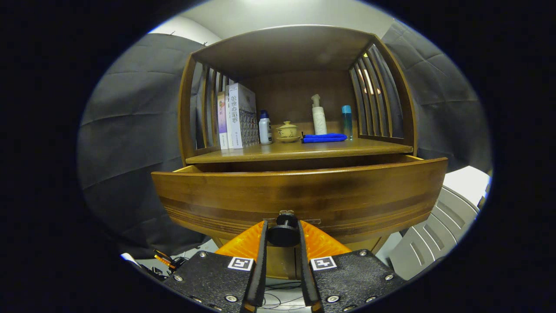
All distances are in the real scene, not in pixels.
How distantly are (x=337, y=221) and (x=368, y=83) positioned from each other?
484 millimetres

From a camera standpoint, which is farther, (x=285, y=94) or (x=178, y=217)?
(x=285, y=94)

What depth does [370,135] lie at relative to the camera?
416 mm

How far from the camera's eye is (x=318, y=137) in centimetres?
42.2

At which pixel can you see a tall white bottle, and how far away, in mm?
(320, 117), 477 mm

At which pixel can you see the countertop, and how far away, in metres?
[299, 150], 0.283 metres

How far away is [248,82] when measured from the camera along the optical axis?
56.1cm

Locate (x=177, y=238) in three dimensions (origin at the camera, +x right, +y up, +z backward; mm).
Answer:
(-777, -641, -677)

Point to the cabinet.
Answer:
(287,48)

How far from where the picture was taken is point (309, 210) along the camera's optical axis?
0.489 feet

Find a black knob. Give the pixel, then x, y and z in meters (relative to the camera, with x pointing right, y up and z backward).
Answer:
(283, 234), at (0.001, -0.081, -0.121)

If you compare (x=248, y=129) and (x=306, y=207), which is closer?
(x=306, y=207)

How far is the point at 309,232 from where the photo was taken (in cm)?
11.3

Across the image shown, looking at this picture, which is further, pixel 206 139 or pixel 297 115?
pixel 297 115

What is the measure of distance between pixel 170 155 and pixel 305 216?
0.94m

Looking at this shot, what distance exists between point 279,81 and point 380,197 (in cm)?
62.7

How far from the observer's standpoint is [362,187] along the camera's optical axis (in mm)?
135

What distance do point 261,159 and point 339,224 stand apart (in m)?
0.19

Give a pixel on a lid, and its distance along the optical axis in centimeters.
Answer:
(287,124), 48.5 centimeters

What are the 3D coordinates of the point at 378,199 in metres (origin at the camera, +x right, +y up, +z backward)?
(0.115, -0.051, -0.136)

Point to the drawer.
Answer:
[299,195]

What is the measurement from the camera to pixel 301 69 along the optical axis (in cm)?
49.8

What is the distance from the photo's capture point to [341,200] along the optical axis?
0.467 feet
